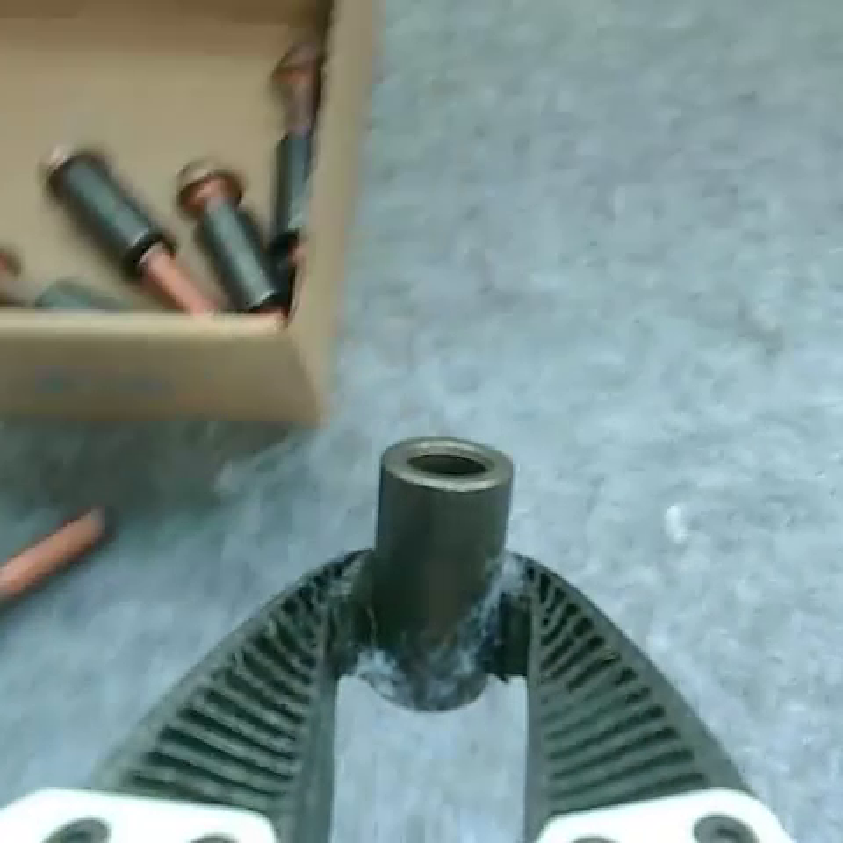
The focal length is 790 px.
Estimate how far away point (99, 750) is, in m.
0.185
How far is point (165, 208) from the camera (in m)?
0.243
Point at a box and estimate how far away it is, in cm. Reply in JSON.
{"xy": [158, 83], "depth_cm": 26.1}
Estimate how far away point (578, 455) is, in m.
0.212
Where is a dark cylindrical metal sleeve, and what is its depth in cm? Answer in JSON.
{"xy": [111, 215], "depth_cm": 22.2}
